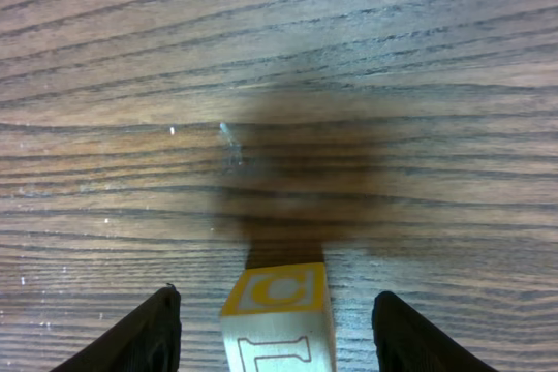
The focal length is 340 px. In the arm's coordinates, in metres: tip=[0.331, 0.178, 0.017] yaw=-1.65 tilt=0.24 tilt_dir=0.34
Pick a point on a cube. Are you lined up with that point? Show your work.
Cube: at (278, 324)
Going straight down, the gripper lands at: (284, 307)
Gap right in the picture ≈ -0.002 m
Gap up in the picture ≈ -0.002 m
Picture right, in the arm's axes = (cos(yaw), sin(yaw)) = (cos(-1.65), sin(-1.65)) = (-0.079, -0.997)
Picture up, in the arm's axes = (-sin(yaw), cos(yaw)) = (0.997, -0.079)
Move = gap right × picture right + gap up × picture up = -0.002 × (-0.079, -0.997) + (-0.002) × (0.997, -0.079) = (-0.002, 0.002) m
New position = tip + move = (0.331, 0.178) + (-0.002, 0.002) = (0.329, 0.180) m
Distance to move = √((-0.002)² + 0.002²) = 0.003 m
Lined up (within 0.02 m)? 0.003 < 0.02, so yes
